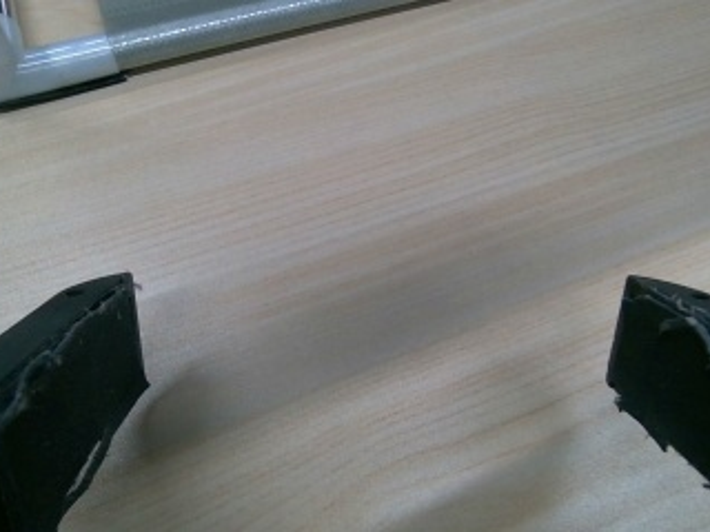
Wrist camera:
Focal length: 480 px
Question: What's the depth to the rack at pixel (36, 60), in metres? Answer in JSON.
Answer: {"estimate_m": 0.130}

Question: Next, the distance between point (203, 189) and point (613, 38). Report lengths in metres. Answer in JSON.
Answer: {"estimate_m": 0.150}

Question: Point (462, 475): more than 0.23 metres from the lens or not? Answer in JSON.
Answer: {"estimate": false}

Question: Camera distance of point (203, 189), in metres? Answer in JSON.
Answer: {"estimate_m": 0.128}

